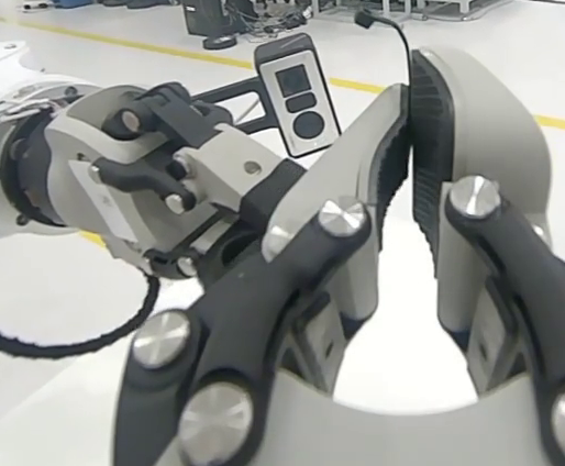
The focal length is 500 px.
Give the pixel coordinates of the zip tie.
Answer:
[397,33]

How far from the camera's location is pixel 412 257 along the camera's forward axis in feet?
1.926

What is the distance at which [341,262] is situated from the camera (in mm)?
84

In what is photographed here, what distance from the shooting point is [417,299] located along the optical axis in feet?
1.768

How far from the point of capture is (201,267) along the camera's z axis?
20.0 cm

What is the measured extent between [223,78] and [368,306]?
315.1 cm

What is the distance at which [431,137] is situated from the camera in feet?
0.331

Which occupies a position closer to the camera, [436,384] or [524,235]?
[524,235]

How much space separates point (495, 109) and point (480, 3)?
4.437m

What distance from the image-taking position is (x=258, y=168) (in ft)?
0.582

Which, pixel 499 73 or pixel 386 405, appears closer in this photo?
pixel 386 405

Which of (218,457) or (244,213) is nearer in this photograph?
(218,457)

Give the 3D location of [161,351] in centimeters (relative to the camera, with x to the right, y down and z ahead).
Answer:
(-1.5, 1.4, 8.2)

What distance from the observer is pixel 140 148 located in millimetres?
193

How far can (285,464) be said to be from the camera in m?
0.069

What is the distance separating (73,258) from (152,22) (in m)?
3.192

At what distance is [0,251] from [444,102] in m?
2.121

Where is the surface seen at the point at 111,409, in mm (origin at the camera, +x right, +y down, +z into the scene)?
(-130, 132, 520)
